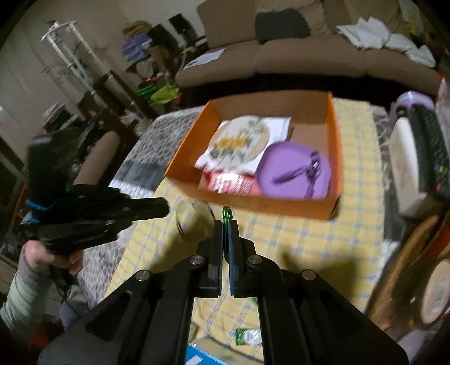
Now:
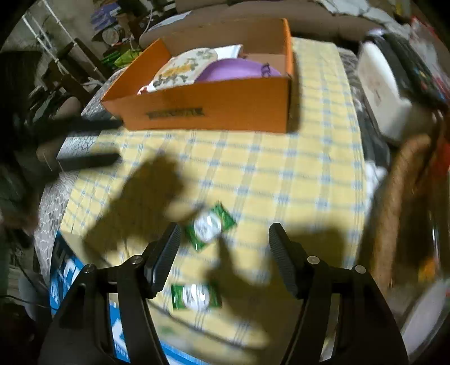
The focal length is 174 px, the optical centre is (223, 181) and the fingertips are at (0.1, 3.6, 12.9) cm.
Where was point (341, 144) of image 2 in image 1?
[367, 227]
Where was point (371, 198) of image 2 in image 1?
[382, 269]
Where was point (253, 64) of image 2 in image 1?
[303, 149]
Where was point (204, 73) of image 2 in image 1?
[261, 162]
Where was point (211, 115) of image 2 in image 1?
[272, 207]
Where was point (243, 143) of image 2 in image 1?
[295, 228]
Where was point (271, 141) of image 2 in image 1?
[316, 226]
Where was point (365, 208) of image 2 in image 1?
[376, 278]
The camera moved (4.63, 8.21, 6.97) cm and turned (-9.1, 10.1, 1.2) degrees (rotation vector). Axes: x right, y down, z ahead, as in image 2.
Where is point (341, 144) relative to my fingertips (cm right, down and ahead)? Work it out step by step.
Same point in image 1: (367, 227)
Lens distortion: too large to triangulate
Depth ~ 18.4 cm
Right of the camera ~ 15.3 cm
Down from the camera ~ -4.8 cm
Offset = (right, down, depth) - fingertips = (15.3, -4.8, 18.4) - (0.1, 3.6, 12.9) = (15.2, -8.4, 5.5) cm
If I closed now, would that point be between the fingertips? no
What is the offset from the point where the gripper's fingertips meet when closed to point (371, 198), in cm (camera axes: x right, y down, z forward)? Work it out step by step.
Same point in image 1: (382, 269)
Lens distortion: too large to triangulate
Depth ~ 14.4 cm
Right of the camera ~ 16.8 cm
Down from the camera ~ 1.9 cm
Offset = (right, down, depth) - fingertips = (16.8, 1.9, 14.4) - (0.1, 3.6, 12.9) = (16.7, -1.7, 1.5) cm
If I closed now, would that point be between the fingertips? no
